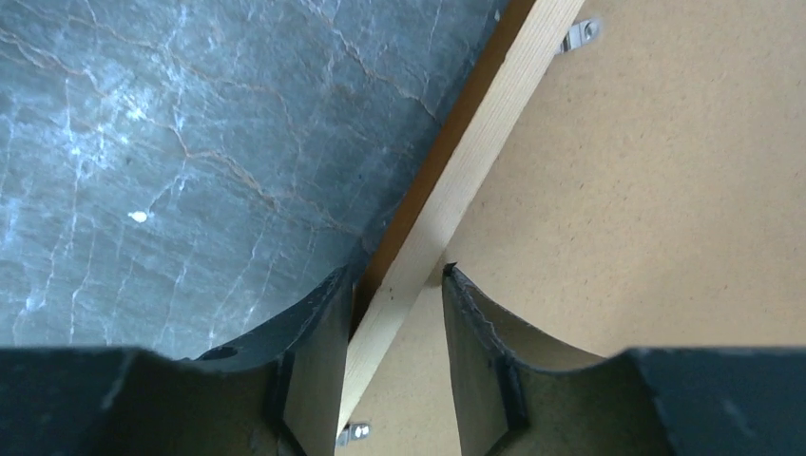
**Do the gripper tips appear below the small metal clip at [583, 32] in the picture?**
yes

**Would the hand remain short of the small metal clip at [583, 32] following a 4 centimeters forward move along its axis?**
yes

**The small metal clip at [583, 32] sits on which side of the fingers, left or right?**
right

